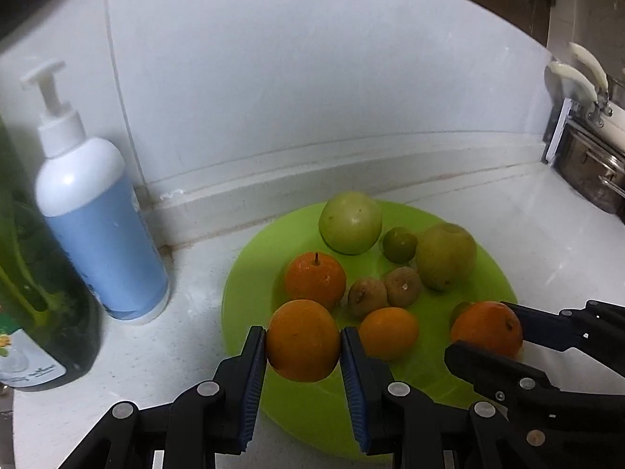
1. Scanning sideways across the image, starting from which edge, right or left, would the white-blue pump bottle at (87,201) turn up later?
right
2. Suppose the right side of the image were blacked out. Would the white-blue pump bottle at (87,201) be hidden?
no
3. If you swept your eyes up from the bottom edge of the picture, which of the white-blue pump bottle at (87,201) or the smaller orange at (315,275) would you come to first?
the smaller orange
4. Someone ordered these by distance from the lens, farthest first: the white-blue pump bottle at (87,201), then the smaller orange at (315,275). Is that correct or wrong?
wrong
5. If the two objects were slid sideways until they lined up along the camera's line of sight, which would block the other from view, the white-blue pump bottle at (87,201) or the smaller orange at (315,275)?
the white-blue pump bottle
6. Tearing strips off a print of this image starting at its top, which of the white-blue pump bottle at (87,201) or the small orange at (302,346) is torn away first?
the white-blue pump bottle
